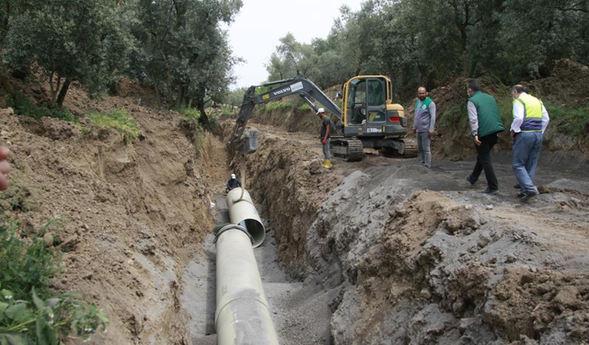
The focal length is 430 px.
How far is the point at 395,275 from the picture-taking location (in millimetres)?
6723

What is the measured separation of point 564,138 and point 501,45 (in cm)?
496

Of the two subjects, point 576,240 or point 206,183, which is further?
point 206,183

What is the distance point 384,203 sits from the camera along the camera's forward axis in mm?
8672

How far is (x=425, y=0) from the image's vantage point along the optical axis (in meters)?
16.4

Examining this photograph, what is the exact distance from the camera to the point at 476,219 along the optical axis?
6.11m

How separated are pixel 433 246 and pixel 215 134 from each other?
26383 mm

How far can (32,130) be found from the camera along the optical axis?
8773 millimetres

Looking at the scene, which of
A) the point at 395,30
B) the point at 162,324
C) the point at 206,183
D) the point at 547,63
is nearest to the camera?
the point at 162,324

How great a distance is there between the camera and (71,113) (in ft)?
35.2

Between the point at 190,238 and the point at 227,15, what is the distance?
12.6 metres

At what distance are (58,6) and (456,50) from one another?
14.8 m

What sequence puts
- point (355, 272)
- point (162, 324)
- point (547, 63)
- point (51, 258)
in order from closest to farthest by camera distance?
point (51, 258)
point (162, 324)
point (355, 272)
point (547, 63)

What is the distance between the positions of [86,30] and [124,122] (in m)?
2.67

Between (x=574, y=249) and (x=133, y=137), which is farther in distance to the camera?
(x=133, y=137)

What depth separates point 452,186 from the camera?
28.8 feet

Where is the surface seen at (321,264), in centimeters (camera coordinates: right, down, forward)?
(63, 214, 992)

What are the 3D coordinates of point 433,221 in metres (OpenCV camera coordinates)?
(2.19, 0.77, 6.75)

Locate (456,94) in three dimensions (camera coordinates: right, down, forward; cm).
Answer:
(622, -300, 1638)

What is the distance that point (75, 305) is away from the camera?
3.79 meters

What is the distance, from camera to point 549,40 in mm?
12109

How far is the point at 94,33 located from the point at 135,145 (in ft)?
10.5
